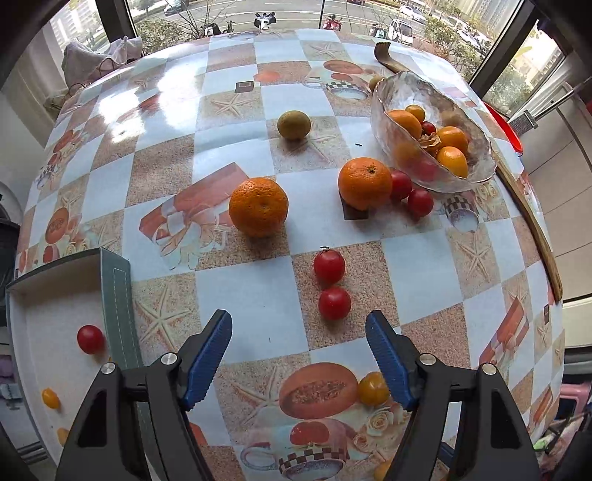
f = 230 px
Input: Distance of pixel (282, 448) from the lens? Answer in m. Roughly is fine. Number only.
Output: 0.12
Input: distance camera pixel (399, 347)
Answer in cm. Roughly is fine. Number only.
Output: 8
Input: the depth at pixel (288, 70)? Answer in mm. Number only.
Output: 211
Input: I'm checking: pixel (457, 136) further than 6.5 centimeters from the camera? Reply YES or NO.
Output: YES
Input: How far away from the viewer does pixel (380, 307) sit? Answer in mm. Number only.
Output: 148
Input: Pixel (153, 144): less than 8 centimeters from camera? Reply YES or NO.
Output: NO
